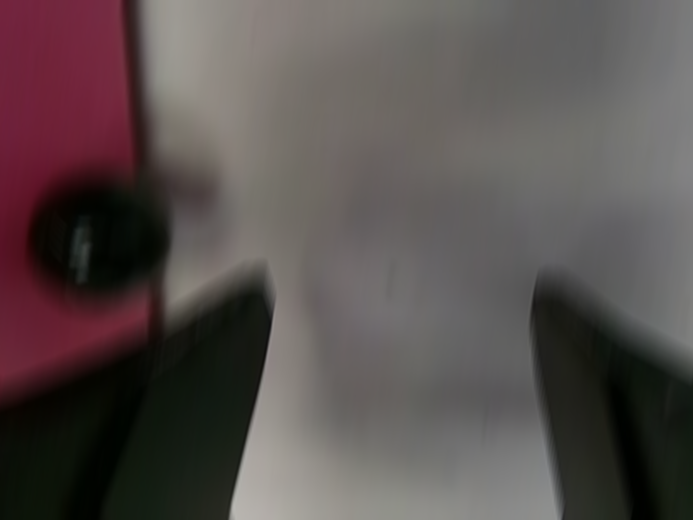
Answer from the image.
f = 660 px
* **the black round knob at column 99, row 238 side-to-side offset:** left 0.06 metres
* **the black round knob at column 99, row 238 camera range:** 0.14 metres
